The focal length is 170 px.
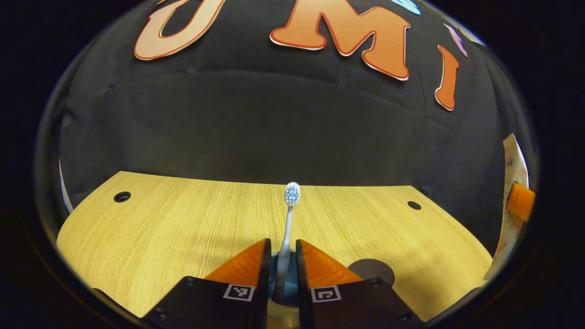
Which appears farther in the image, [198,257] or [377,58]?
[377,58]

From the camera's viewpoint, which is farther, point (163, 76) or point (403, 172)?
point (403, 172)

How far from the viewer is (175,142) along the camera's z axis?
0.362 m

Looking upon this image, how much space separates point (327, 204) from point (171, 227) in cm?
34.8

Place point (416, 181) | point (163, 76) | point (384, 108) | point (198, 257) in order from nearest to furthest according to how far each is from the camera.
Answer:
point (198, 257) < point (163, 76) < point (384, 108) < point (416, 181)

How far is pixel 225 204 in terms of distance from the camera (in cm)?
33.9

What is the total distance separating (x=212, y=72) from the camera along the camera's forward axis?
302 mm

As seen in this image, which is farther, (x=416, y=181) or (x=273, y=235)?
(x=416, y=181)

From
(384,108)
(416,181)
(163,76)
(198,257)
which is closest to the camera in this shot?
(198,257)

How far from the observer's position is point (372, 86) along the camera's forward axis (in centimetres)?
38.0

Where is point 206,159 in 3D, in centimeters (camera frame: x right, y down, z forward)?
(-22.7, -1.6, 40.4)

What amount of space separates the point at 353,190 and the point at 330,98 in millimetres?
307

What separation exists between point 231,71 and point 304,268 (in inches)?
16.31

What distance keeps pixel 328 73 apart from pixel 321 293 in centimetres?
44.3

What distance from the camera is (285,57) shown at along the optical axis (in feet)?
1.037

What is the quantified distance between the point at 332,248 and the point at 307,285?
0.211m

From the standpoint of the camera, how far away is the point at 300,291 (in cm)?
6.8

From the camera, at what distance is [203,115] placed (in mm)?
348

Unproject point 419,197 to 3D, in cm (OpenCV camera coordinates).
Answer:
(47.3, 13.1, 48.5)

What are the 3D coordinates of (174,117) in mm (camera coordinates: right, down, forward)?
(-293, -137, 331)

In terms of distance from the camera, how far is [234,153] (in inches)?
16.28

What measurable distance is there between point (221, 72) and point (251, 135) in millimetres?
194

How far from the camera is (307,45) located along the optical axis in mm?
302
